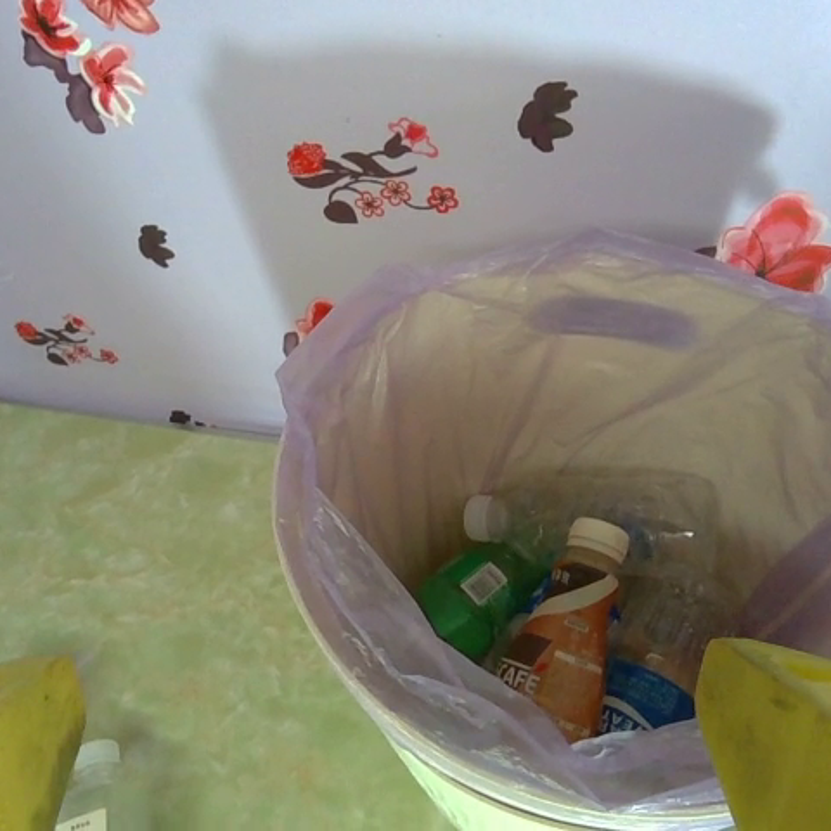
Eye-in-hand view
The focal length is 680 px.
**Cutting away the image from the top down, is the orange-brown bottle seen at (553, 662) gone before the white cap seen at (596, 535)?**
No.

**Does the white cap seen at (596, 535) lie within pixel columns 0 to width / 2?**
No.

